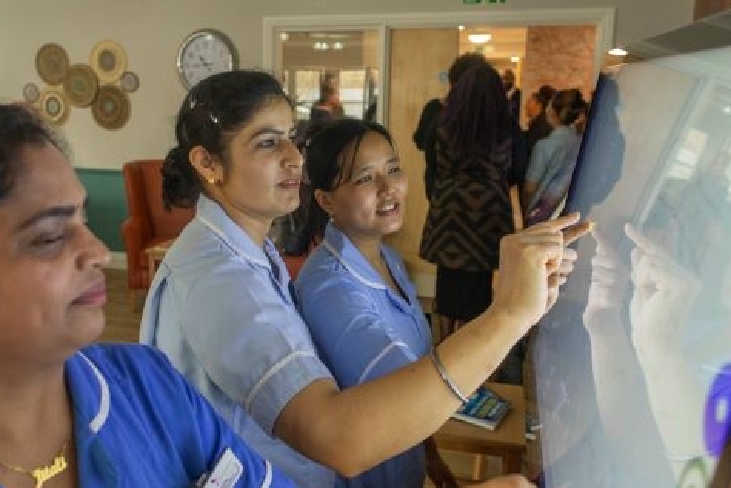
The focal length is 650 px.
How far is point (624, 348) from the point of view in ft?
2.22

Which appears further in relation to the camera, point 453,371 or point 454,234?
point 454,234

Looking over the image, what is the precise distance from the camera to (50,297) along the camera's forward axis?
651 millimetres

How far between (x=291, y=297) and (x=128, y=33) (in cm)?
478

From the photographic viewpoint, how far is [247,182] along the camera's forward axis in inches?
46.0

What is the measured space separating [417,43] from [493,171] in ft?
7.68

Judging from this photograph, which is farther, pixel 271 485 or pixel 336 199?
pixel 336 199

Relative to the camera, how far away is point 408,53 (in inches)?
196

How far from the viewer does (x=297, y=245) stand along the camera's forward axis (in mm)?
1621

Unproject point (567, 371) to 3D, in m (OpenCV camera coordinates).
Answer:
(0.27, 0.17, 0.91)

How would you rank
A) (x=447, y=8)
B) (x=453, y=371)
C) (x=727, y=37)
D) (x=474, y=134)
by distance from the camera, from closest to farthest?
(x=727, y=37)
(x=453, y=371)
(x=474, y=134)
(x=447, y=8)

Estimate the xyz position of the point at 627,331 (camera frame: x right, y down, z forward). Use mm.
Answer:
(258, 87, 678)

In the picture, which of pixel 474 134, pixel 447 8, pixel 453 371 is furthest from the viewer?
pixel 447 8

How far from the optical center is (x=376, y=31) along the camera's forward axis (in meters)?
5.01

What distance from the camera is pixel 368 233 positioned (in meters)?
1.41

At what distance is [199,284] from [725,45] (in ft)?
2.44

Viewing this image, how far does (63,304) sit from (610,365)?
1.90 feet

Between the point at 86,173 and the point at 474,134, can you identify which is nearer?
the point at 474,134

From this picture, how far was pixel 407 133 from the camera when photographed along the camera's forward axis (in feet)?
16.9

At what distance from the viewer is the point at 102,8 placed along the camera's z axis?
523cm

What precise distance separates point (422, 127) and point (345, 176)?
2864mm

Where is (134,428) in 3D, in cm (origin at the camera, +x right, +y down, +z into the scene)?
(-29, 23, 80)

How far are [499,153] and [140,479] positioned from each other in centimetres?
243
